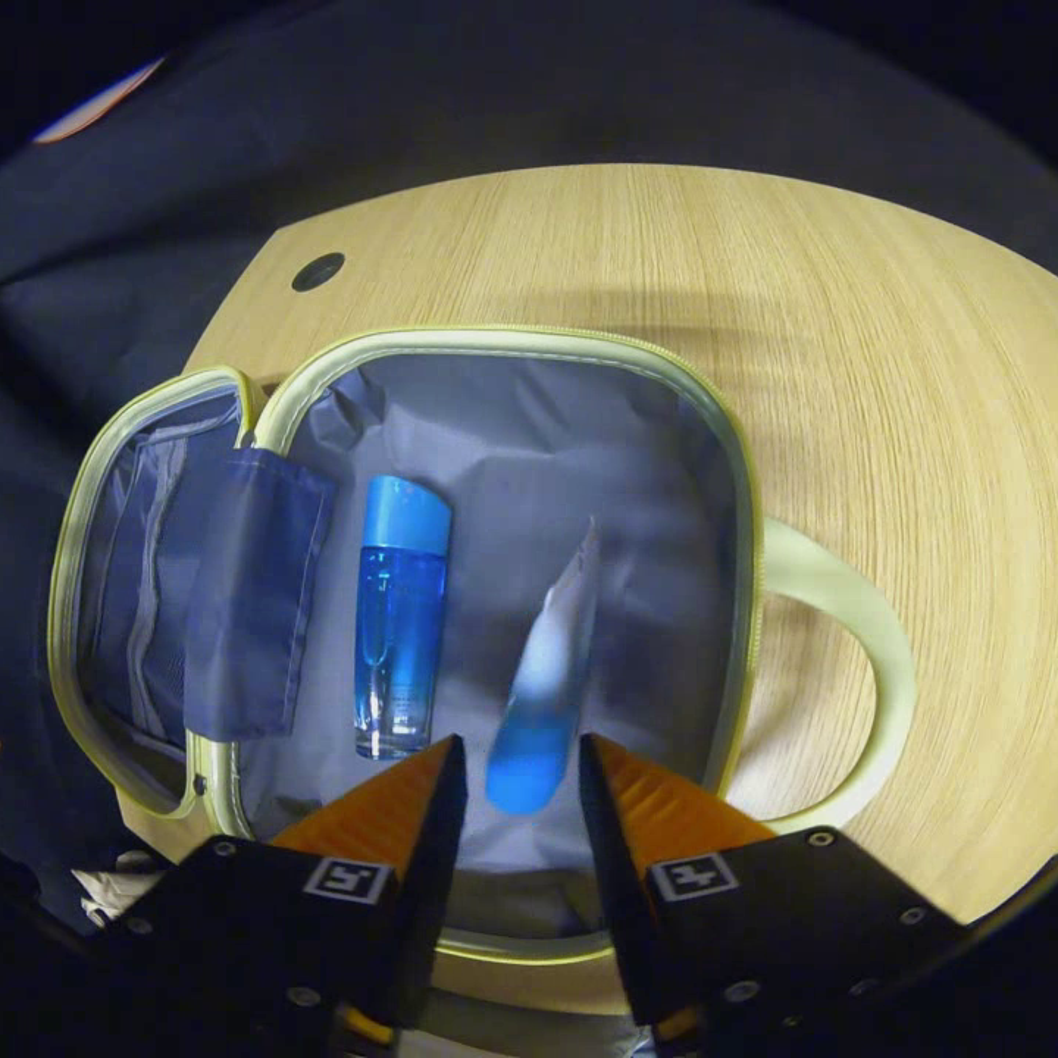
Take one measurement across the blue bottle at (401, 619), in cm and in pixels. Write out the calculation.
Real span ~ 3.9 cm
Edges: (356, 615), (441, 623)
Span in the image = sqrt((441 - 356)**2 + (623 - 615)**2) = 85 px
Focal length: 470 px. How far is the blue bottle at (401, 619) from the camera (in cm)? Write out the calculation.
Depth = focal length * real span / span in the image = 470 * 3.9 / 85 = 21.6 cm
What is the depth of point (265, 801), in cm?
18.6
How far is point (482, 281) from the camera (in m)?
0.28
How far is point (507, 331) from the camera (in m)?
0.18
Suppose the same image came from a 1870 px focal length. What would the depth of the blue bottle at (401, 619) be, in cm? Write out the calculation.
Depth = focal length * real span / span in the image = 1870 * 3.9 / 85 = 85.8 cm
